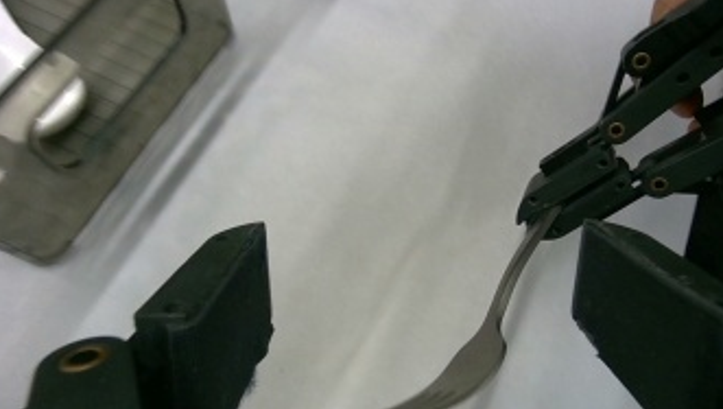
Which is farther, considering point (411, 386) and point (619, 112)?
point (411, 386)

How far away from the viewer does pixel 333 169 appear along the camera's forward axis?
0.231 m

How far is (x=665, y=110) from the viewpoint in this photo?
145mm

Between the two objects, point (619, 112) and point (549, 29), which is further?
point (549, 29)

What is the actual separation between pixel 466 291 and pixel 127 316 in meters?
0.144

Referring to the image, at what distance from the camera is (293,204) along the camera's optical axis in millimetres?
223

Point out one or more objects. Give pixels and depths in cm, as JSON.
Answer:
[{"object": "metal fork", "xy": [470, 355], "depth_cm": 19.3}]

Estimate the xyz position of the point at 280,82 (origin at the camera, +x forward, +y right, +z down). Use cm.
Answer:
(24.9, -4.1, -6.3)

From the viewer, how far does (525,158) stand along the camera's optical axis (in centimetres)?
23.7

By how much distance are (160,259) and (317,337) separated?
7.7 centimetres

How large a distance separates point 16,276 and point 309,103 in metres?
0.149

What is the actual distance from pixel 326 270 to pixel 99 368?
0.486 feet

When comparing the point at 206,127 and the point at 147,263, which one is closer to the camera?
the point at 147,263

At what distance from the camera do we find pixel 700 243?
0.218 metres

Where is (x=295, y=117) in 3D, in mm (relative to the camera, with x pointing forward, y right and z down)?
(241, -33, -44)

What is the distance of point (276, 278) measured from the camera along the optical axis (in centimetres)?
20.8

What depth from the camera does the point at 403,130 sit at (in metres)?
0.241

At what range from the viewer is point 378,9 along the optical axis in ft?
0.892
